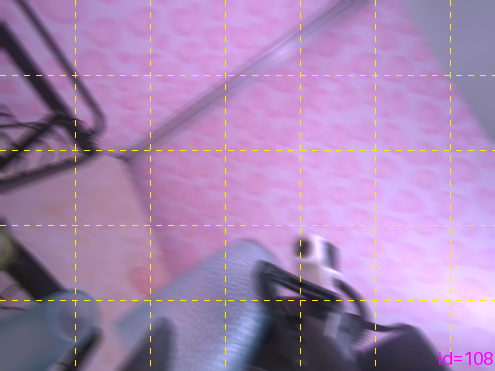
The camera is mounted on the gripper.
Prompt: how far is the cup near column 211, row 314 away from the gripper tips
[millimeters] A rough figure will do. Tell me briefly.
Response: 47 mm, roughly.

